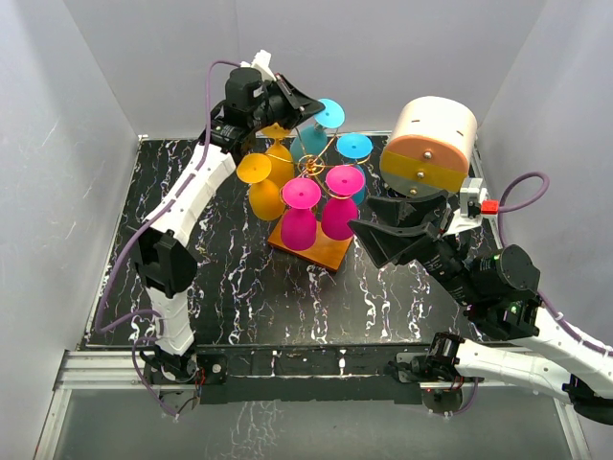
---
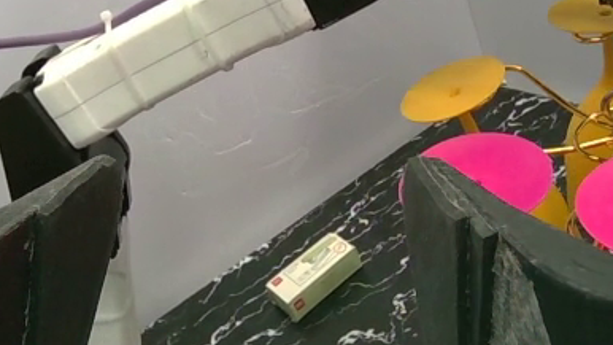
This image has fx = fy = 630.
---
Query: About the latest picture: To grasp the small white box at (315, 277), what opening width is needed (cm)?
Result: 6.0 centimeters
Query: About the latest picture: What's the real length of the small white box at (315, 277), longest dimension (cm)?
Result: 11.8 centimeters
